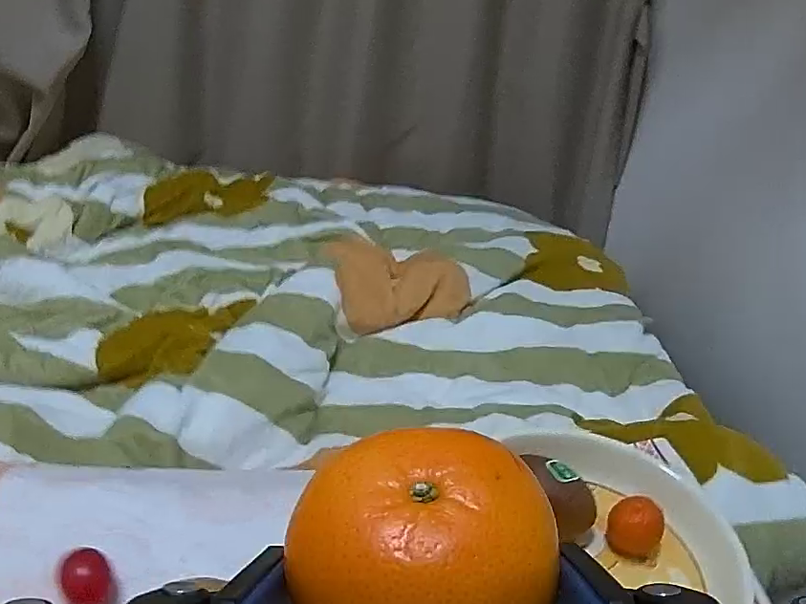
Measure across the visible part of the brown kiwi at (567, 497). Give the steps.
Real span ~ 4.9 cm
Opposite edges: (549, 459), (584, 534)
Apparent span = sqrt((584 - 549)**2 + (534 - 459)**2) = 83 px
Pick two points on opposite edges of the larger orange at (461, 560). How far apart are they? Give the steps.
Real span ~ 5.1 cm
Opposite edges: (286, 560), (557, 560)
Apparent span = 557 - 286 = 271 px
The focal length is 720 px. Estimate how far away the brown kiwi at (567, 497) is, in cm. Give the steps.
Distance = focal length * real span / apparent span = 720 * 4.9 / 83 = 42.5 cm
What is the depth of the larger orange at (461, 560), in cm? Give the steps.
Distance = focal length * real span / apparent span = 720 * 5.1 / 271 = 13.5 cm
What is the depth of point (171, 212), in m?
1.10
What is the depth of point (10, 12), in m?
0.99
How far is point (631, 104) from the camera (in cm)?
131.1
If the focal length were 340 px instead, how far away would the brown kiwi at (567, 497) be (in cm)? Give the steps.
Distance = focal length * real span / apparent span = 340 * 4.9 / 83 = 20.1 cm
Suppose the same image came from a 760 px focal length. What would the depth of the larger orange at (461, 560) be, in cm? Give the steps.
Distance = focal length * real span / apparent span = 760 * 5.1 / 271 = 14.3 cm
